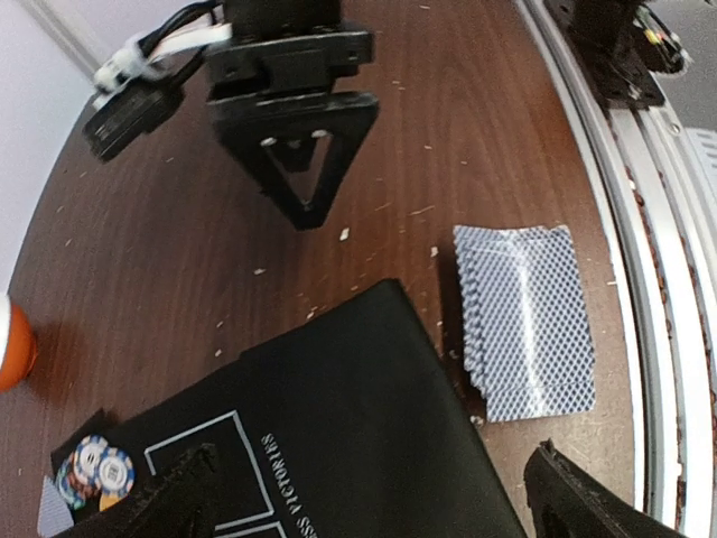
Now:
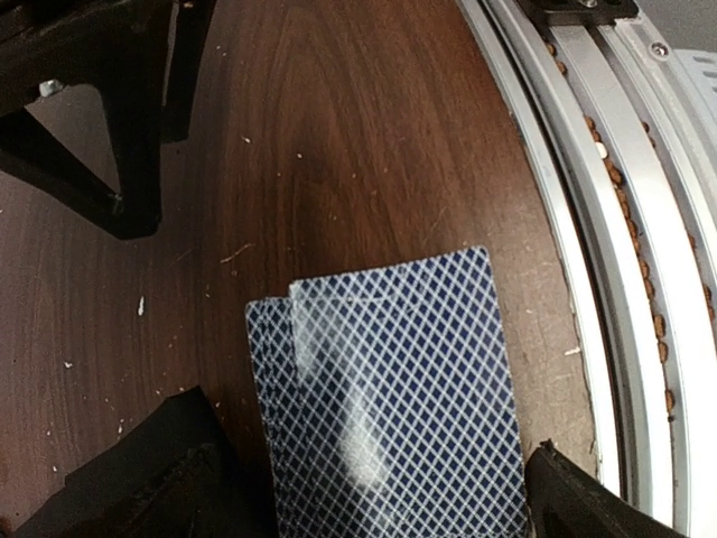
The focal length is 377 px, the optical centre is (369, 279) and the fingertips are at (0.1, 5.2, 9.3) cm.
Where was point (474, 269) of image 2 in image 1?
[564, 238]
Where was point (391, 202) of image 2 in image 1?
[518, 195]
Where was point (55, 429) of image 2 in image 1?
[229, 321]
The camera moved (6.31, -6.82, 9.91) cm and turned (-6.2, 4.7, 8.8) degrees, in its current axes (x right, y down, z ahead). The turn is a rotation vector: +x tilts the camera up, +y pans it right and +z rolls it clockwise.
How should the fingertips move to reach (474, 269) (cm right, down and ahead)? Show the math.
Same point in image 1: (564, 238)
Lens distortion: too large to triangulate
Estimated depth ≈ 11.2 cm
Right of the camera = (x - centre x) × depth / focal length = (474 - 369) × 11.2 / 377 = 3.1 cm
Down from the camera = (y - centre y) × depth / focal length = (269 - 279) × 11.2 / 377 = -0.3 cm
Offset = (right, down, depth) - fingertips = (3.1, -0.3, 11.2) - (0.1, 5.2, 9.3) = (3.0, -5.5, 1.9) cm
Between the fingers? no
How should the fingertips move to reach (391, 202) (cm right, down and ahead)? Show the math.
Same point in image 1: (518, 195)
Lens distortion: too large to triangulate
Estimated depth ≈ 14.4 cm
Right of the camera = (x - centre x) × depth / focal length = (391 - 369) × 14.4 / 377 = 0.8 cm
Down from the camera = (y - centre y) × depth / focal length = (202 - 279) × 14.4 / 377 = -2.9 cm
Offset = (right, down, depth) - fingertips = (0.8, -2.9, 14.4) - (0.1, 5.2, 9.3) = (0.7, -8.1, 5.1) cm
Between the fingers? no
